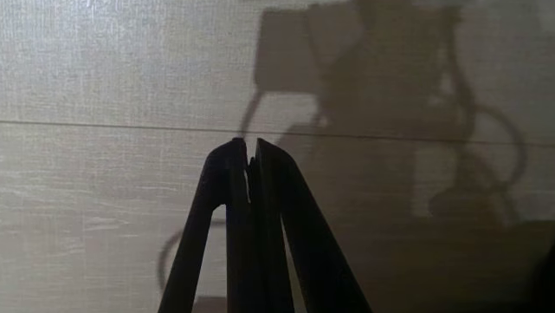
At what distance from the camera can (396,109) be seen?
0.46 meters

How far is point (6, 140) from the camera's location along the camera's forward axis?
0.42 meters

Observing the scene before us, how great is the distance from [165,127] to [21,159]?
0.12 meters

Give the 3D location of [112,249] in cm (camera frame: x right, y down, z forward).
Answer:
(-14.1, 7.9, 46.7)

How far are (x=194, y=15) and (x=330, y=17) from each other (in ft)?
0.33

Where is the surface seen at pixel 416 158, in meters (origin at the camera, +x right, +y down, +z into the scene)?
(0.110, 0.002, 0.476)

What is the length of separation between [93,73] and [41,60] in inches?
1.55

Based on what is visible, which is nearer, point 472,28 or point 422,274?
point 472,28

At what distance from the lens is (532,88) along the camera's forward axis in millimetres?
468

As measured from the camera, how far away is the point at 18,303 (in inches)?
18.65

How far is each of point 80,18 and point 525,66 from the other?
0.34 m

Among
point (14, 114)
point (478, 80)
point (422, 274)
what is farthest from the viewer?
point (422, 274)

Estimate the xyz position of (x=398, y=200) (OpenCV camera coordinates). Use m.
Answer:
(0.099, 0.037, 0.487)

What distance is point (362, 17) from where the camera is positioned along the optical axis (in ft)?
1.41

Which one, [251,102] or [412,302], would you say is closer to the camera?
[251,102]

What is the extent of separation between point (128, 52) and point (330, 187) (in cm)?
19.6

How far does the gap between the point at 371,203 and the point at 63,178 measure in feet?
0.84

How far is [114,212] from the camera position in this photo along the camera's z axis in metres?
0.46

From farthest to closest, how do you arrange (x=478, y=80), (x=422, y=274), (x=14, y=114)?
(x=422, y=274) → (x=478, y=80) → (x=14, y=114)

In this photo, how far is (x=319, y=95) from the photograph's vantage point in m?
0.45

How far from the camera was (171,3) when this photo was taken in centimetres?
40.8

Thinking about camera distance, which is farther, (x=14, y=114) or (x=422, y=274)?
(x=422, y=274)

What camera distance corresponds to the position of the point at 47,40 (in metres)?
0.40
